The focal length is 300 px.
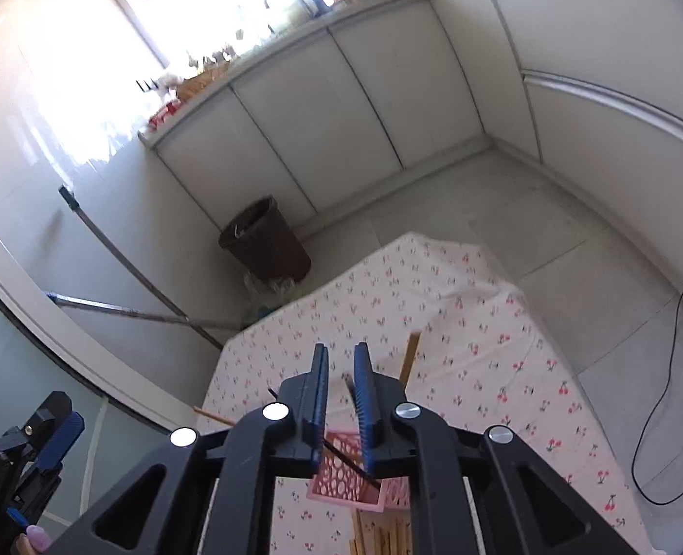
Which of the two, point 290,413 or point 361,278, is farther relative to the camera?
point 361,278

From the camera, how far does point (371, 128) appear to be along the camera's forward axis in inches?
40.57

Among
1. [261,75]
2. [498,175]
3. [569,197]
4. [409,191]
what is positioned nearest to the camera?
[569,197]

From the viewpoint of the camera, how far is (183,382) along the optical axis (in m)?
0.690

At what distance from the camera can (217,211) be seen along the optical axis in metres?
1.167

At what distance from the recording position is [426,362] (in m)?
0.370

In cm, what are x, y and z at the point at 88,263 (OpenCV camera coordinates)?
(-62.3, -3.6, 54.3)

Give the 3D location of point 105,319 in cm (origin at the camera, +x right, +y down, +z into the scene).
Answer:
(-54.9, 9.6, 53.4)

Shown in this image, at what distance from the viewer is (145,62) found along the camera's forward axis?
40.98 inches

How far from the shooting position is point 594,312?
0.491 meters

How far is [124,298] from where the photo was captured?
2.041 ft

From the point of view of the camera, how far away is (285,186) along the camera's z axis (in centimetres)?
114.2

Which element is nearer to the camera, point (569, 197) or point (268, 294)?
point (569, 197)

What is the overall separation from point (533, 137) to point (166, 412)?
122.6 centimetres

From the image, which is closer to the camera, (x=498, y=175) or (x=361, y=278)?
(x=361, y=278)

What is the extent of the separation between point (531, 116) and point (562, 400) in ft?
2.709

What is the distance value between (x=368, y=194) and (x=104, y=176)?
100.7 centimetres

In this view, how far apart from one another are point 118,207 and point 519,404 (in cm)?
103.9

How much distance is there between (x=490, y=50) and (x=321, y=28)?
1.849ft

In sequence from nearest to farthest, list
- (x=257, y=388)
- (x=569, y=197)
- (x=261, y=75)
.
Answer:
(x=257, y=388), (x=569, y=197), (x=261, y=75)

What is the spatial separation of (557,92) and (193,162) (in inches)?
48.70

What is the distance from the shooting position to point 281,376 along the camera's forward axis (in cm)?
47.3

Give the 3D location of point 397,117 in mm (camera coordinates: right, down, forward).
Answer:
(214, -606, 1013)
